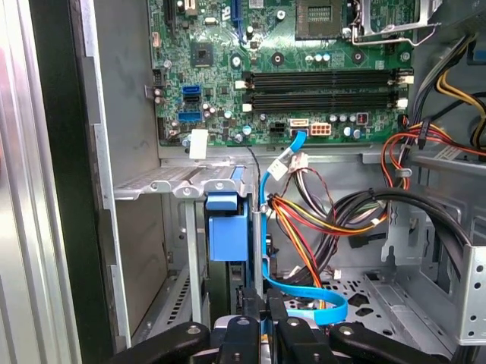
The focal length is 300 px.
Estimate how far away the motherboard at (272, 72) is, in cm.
27.8
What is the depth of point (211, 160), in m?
0.318
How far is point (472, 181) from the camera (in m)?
0.206
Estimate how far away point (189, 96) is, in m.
0.286
